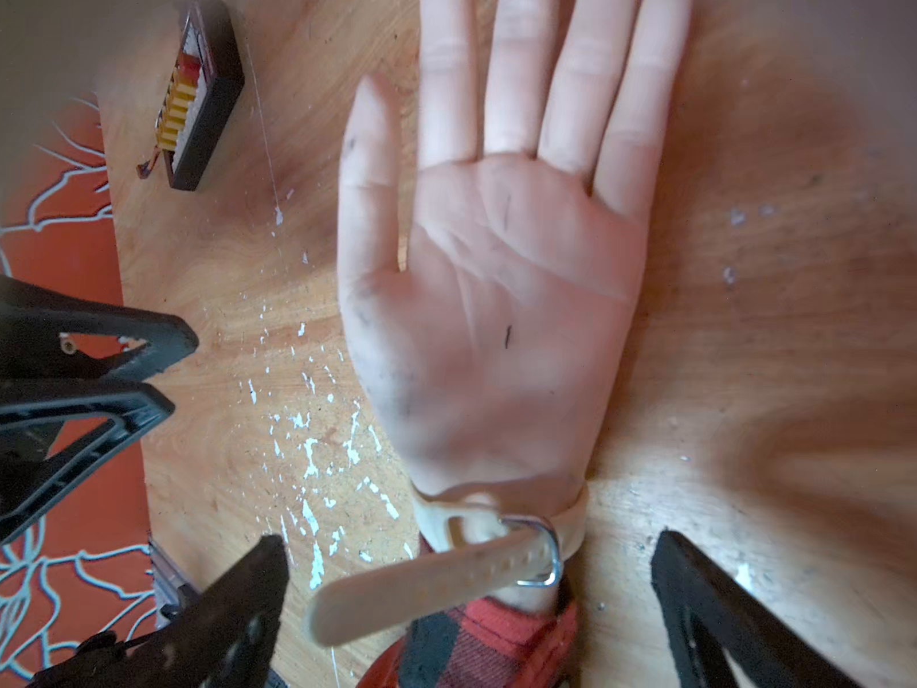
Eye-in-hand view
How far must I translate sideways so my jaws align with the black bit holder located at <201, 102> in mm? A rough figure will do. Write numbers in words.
Left by two hundred ten millimetres
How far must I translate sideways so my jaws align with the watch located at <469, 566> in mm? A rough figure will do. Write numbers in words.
Left by one millimetre
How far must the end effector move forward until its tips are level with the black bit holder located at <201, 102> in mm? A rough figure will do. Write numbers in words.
Two hundred seventy-four millimetres
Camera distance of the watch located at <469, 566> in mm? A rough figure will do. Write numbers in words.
Eighty-nine millimetres
